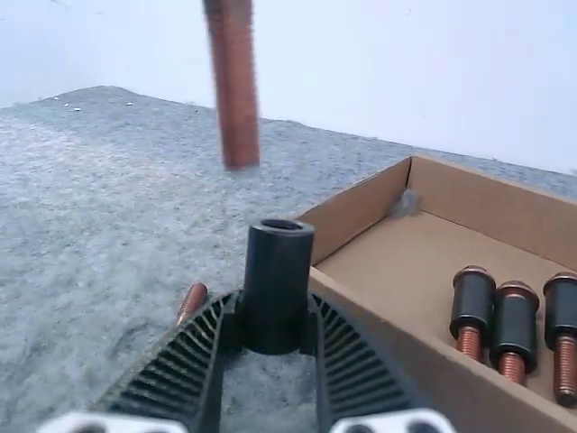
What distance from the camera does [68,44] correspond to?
0.688 m

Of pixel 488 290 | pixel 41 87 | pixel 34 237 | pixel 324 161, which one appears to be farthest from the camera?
pixel 41 87

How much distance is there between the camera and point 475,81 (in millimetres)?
397

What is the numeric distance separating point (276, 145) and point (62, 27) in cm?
49.0

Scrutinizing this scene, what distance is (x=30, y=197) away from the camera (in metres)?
0.354

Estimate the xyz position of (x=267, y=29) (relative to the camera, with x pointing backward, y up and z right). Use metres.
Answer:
(-0.489, 0.220, -0.020)

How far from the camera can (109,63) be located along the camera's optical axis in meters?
0.656

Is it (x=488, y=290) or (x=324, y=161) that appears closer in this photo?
(x=488, y=290)

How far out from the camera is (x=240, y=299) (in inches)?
4.80

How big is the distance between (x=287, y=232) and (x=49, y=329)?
0.172m

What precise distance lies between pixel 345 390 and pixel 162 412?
37 millimetres

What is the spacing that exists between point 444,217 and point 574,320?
12.6 cm

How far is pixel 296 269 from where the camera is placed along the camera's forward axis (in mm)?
113

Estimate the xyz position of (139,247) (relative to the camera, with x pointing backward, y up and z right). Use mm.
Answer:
(-284, -24, -101)

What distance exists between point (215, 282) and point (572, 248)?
219mm

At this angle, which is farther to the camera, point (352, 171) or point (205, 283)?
point (352, 171)

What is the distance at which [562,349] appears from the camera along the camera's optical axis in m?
0.182

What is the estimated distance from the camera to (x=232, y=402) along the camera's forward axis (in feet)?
0.594

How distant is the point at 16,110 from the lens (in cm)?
58.7

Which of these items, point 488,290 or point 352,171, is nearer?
point 488,290

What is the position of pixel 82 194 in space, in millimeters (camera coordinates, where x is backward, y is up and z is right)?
(-356, 16, -175)

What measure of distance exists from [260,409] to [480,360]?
101 mm

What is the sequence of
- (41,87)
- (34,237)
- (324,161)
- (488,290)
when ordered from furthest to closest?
1. (41,87)
2. (324,161)
3. (34,237)
4. (488,290)
